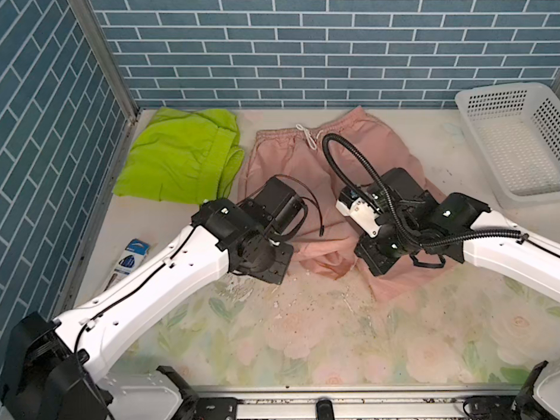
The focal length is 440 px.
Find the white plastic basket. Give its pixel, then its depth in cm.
(537, 151), 115.8 cm
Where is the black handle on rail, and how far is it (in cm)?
(326, 417), 71.8 cm
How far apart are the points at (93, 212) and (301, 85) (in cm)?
62.7
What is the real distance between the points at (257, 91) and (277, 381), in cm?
74.8
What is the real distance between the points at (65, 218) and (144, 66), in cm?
43.7
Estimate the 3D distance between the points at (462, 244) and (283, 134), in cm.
69.4
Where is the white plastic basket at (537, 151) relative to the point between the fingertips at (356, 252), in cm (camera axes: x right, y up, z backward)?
50.5, 18.3, -34.9
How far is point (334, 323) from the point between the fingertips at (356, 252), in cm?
17.0
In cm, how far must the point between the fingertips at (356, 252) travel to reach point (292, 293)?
19.3
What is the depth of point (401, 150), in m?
1.152
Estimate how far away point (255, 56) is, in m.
1.146
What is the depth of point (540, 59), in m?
1.161
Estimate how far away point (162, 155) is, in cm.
108.6
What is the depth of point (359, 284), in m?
0.909
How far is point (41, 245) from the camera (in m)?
0.885
